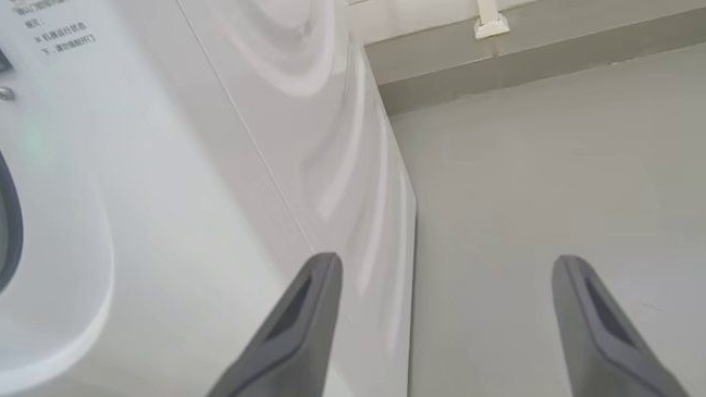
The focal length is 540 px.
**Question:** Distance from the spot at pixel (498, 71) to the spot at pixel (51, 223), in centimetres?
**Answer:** 89.2 centimetres.

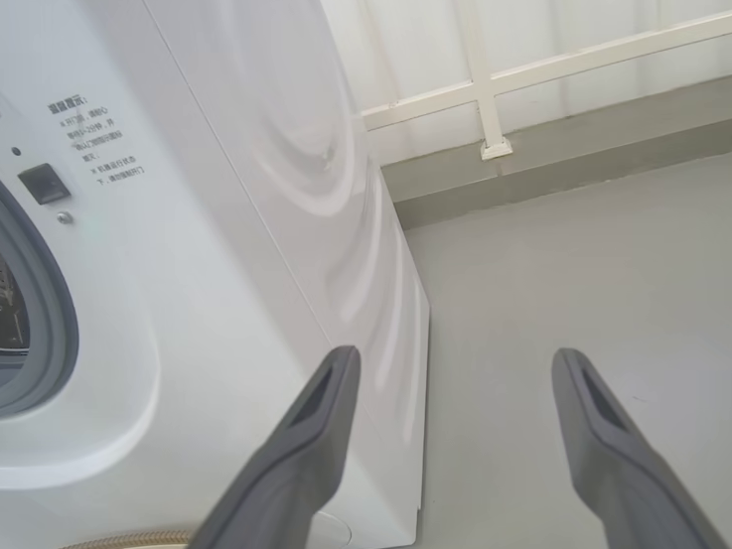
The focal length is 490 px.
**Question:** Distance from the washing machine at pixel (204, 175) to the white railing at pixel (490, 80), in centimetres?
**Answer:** 95.4 centimetres.

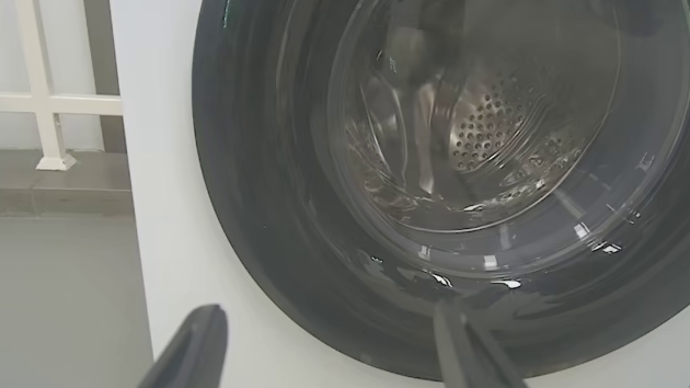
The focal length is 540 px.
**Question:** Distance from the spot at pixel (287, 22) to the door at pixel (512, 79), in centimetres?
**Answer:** 20.8 centimetres.

